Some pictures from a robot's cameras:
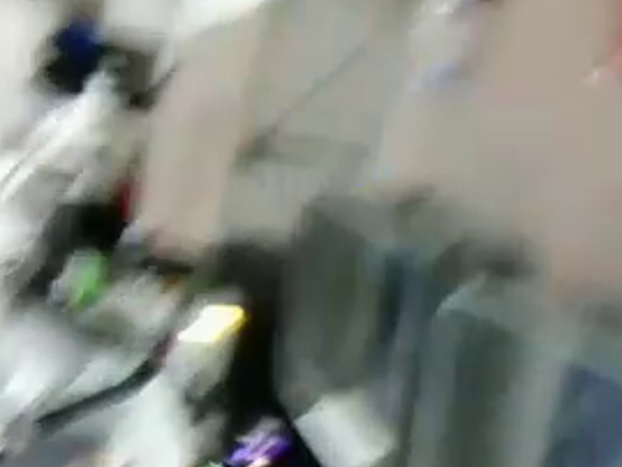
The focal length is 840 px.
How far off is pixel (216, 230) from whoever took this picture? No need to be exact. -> 1.8 meters.
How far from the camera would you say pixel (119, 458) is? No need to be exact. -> 2.6 meters.
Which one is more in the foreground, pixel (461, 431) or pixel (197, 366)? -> Pixel (461, 431).
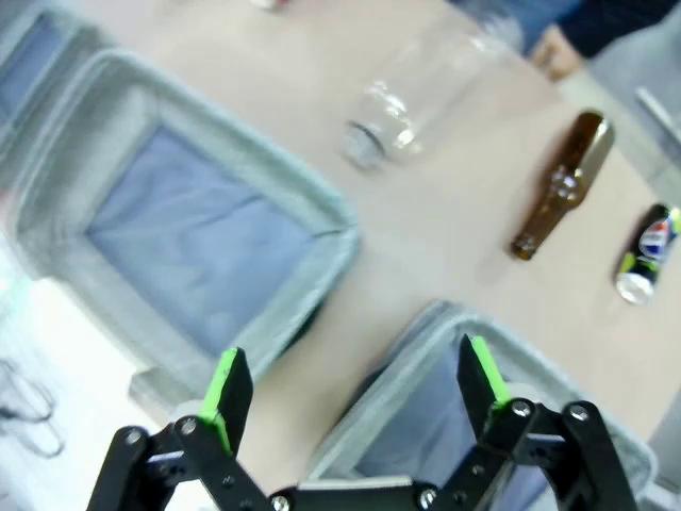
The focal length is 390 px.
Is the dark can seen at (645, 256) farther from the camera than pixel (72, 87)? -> Yes.
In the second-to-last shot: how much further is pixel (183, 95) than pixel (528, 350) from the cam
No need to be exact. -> 1.9 meters.
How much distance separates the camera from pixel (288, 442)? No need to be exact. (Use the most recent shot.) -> 0.4 meters.
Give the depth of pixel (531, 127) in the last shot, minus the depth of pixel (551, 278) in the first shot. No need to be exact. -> -0.3 meters.
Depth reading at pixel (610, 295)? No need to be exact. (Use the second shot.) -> 0.4 meters.
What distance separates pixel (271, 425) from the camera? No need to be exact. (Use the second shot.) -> 0.4 meters.
